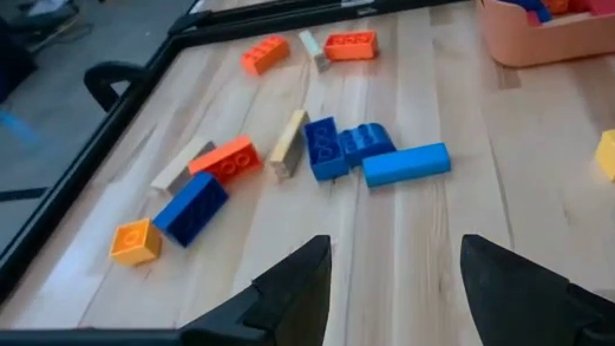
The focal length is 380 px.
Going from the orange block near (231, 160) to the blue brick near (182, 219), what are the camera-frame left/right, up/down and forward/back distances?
Left: 3.0 centimetres, then down: 5.5 centimetres, then back: 4.2 centimetres.
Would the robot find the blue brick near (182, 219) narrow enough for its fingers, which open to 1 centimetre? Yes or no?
No.
